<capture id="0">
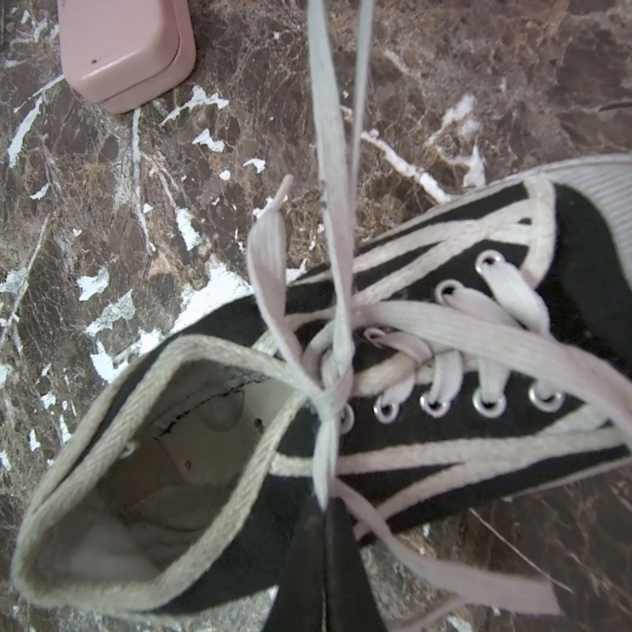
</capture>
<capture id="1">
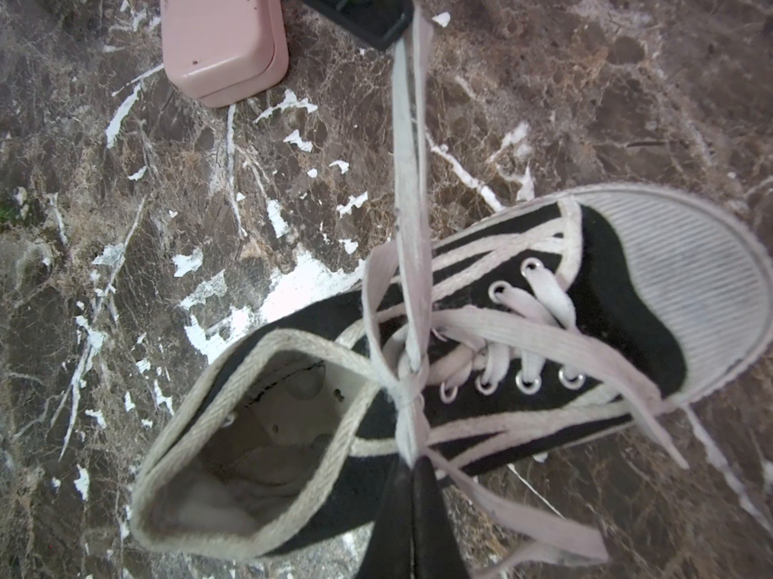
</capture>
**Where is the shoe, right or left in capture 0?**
right

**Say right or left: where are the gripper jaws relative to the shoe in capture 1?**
left

